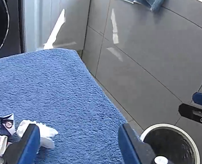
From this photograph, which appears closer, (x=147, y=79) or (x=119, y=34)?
(x=147, y=79)

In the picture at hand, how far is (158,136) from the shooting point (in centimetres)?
63.9

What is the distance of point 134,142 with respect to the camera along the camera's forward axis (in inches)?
3.74

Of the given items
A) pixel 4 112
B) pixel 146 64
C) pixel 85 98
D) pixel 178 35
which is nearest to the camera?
pixel 4 112

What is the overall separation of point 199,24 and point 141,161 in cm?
59.9

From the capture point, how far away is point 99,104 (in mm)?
349

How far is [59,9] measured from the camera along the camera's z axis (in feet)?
2.938

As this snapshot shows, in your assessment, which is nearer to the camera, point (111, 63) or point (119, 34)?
point (119, 34)

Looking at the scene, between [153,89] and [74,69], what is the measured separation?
491 millimetres

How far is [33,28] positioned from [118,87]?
579 millimetres

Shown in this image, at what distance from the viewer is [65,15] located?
94.5 cm

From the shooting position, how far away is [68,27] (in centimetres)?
100.9

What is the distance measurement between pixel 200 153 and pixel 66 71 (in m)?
0.657

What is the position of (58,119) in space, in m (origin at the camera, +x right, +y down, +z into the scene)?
(-0.075, 0.068, 0.304)

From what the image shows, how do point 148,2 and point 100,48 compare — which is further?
point 100,48

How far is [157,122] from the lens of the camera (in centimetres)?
82.0

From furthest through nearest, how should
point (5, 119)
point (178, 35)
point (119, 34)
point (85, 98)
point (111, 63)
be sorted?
point (111, 63), point (119, 34), point (178, 35), point (85, 98), point (5, 119)

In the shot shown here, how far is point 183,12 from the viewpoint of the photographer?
559 mm

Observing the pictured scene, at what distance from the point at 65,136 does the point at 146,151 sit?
21.8cm

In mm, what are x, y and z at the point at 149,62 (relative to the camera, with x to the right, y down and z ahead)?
(218, -87, 770)

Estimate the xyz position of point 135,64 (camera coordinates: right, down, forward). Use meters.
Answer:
(0.168, -0.086, 0.848)

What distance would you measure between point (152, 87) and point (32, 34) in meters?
0.686

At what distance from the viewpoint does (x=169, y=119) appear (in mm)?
756
